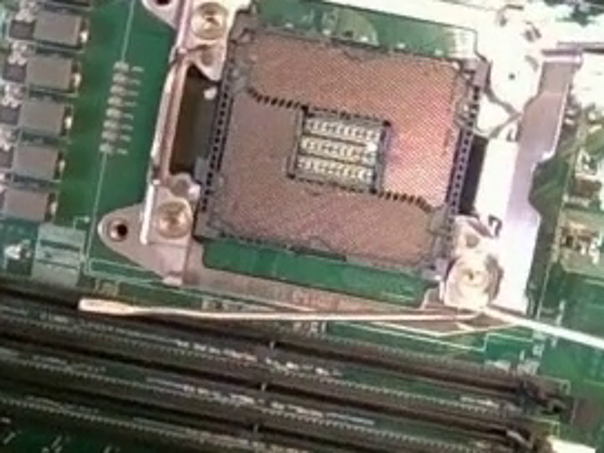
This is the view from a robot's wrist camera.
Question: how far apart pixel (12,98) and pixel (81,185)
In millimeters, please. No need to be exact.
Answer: 26 millimetres or so.

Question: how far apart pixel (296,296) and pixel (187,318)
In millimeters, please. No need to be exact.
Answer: 26 millimetres or so.

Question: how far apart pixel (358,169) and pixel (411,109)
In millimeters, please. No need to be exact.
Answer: 18 millimetres or so.

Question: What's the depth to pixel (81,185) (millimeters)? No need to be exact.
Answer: 204 millimetres from the camera.

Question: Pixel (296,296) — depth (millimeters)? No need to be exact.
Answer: Somewhere near 208 millimetres.

